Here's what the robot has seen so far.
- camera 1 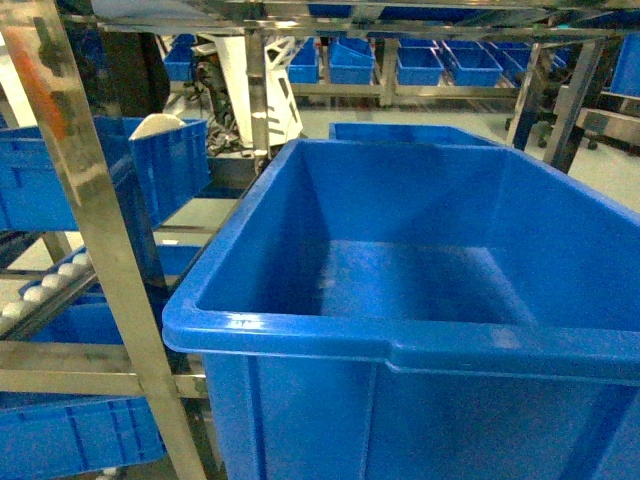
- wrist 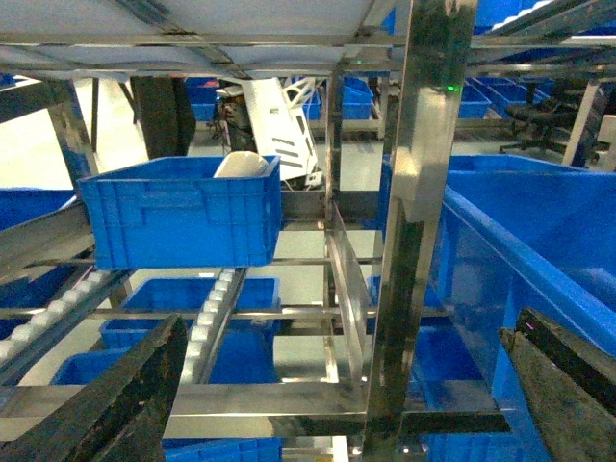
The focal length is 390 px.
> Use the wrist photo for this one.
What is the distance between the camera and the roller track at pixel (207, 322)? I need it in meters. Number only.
0.548
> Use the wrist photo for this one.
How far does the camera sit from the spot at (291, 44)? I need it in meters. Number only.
0.452
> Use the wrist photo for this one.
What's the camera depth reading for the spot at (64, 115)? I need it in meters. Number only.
0.901
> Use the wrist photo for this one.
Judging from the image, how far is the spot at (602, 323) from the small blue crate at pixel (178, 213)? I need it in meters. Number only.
0.594
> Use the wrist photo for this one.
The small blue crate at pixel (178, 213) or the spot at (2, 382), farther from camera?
small blue crate at pixel (178, 213)
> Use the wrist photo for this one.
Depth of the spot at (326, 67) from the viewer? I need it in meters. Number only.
0.750
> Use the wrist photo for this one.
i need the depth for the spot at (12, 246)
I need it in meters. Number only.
0.786
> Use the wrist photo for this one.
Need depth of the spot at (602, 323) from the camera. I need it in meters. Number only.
0.220
